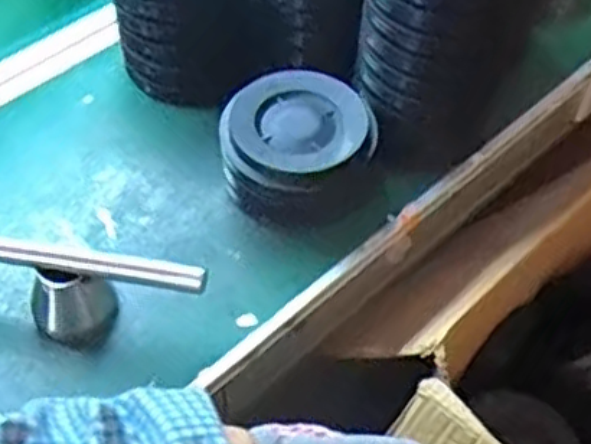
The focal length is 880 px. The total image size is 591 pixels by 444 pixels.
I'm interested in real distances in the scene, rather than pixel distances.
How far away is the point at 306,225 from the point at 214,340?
4.86 inches

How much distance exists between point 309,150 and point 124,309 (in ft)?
0.61

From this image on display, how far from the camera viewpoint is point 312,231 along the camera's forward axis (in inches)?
27.81

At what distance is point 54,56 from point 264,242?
0.942 ft

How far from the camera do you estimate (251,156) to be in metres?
0.69

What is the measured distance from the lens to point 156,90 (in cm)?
82.2

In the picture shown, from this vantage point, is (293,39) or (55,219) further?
(293,39)

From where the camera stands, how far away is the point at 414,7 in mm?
671

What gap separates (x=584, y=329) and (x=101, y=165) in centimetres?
45.5

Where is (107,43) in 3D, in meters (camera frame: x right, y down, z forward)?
(-0.177, -0.168, 0.832)

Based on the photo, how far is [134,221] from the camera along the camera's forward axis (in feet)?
2.33

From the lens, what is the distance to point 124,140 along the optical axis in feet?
2.53

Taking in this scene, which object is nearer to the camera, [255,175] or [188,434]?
[188,434]

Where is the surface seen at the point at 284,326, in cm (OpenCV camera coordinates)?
(-0.8, 7.8, 65.8)

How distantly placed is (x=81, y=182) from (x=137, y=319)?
145 millimetres

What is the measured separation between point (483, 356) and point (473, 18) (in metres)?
0.33

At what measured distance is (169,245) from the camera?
2.290 ft

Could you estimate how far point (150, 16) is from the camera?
2.511ft

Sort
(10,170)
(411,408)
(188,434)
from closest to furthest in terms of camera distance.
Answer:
(188,434) → (411,408) → (10,170)

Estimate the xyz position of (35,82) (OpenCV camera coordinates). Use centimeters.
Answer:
(-23.8, -12.7, 80.9)

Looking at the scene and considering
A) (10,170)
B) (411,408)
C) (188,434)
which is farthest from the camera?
(10,170)

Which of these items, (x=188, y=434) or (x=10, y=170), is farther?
(x=10, y=170)

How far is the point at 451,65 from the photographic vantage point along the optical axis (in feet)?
2.30
